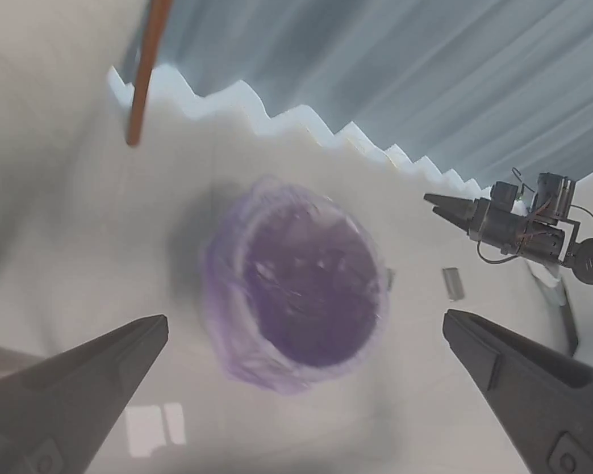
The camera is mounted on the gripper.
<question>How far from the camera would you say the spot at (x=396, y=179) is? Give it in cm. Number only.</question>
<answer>100.6</answer>
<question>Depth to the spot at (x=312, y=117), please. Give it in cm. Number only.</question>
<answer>86.5</answer>
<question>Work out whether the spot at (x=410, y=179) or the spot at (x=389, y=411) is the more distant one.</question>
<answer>spot at (x=410, y=179)</answer>
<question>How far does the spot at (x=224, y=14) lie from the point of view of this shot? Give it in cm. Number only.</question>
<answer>43.9</answer>
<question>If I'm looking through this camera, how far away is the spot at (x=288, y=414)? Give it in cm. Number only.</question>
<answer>53.5</answer>
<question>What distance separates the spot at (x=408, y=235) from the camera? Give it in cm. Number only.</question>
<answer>92.7</answer>
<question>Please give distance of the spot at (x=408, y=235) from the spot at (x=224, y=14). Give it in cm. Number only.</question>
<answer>81.0</answer>
